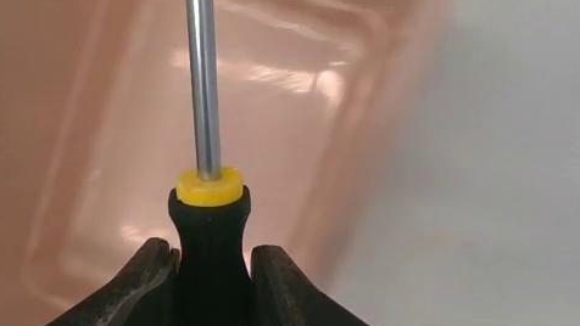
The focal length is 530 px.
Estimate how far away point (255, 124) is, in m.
0.36
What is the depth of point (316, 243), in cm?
37.0
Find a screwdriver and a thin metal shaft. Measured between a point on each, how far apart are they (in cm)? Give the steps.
Screwdriver: at (208, 198), depth ≈ 12.5 cm
Thin metal shaft: at (212, 157), depth ≈ 12.9 cm
Difference across the image ≈ 1.0 cm
Depth difference = 12.9 - 12.5 = 0.4 cm
Straight-line distance = sqrt(difference across the image^2 + depth difference^2) = sqrt(1.0^2 + 0.4^2) = 1.1 cm
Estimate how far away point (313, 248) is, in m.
0.37
